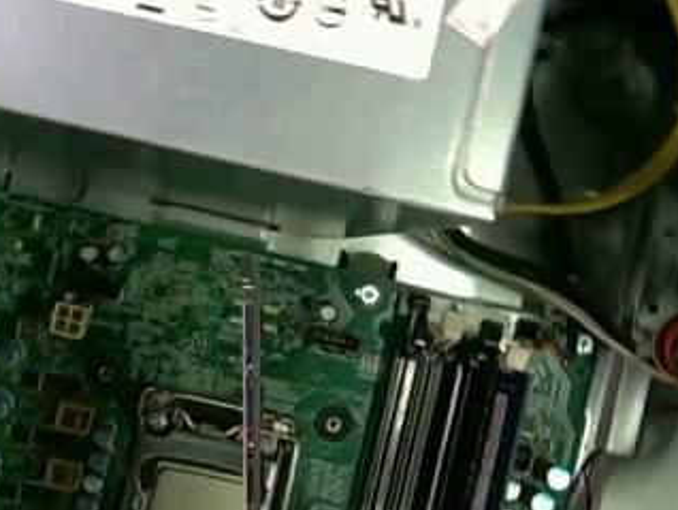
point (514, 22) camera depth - 14 cm
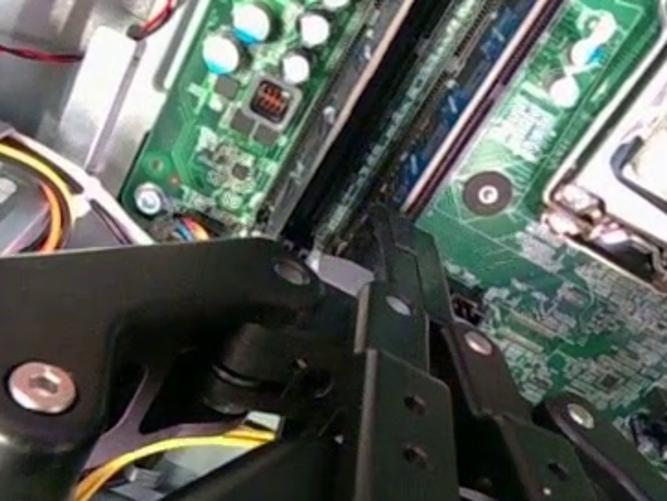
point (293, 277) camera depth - 12 cm
